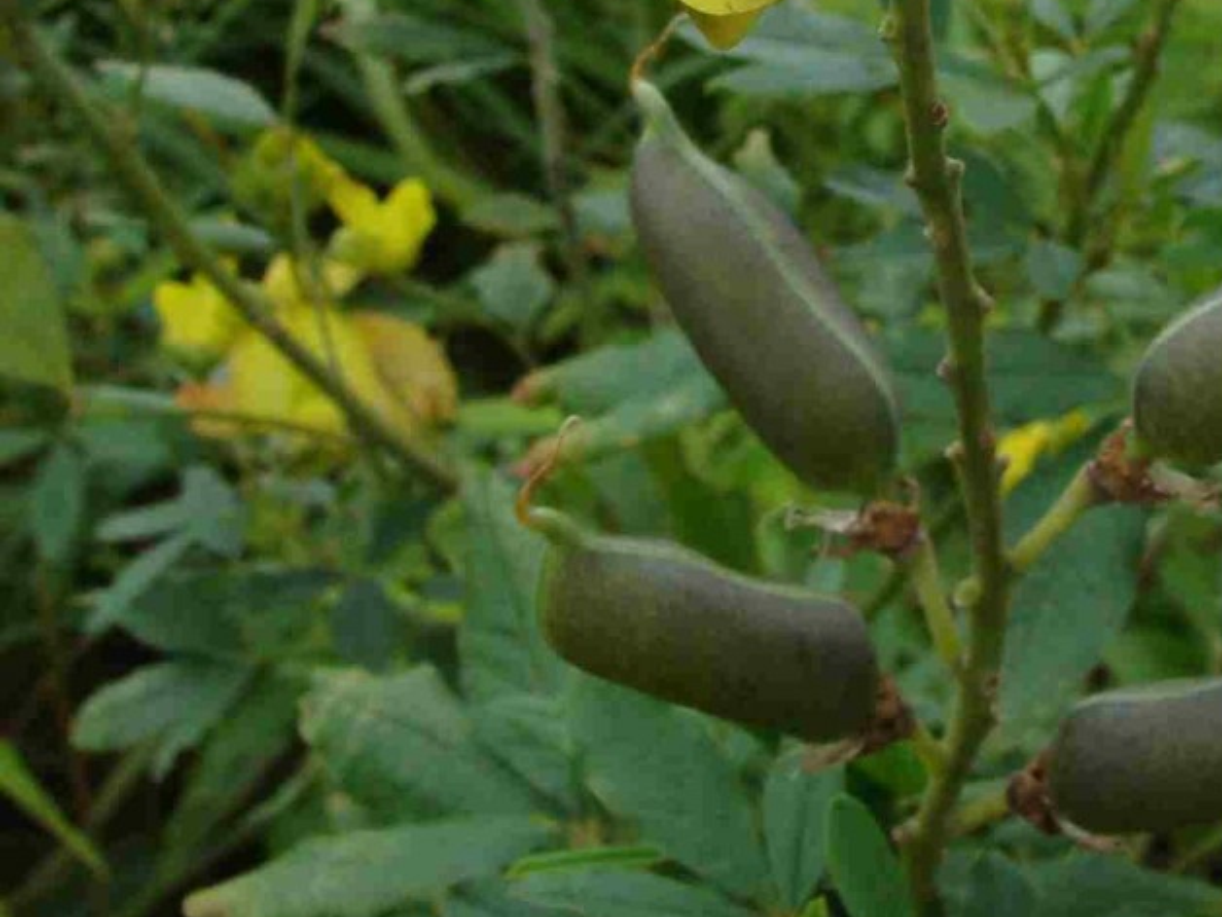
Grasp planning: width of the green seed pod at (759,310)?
1.4 centimetres
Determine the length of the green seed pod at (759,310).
4.2 centimetres
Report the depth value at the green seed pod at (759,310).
28.3 centimetres
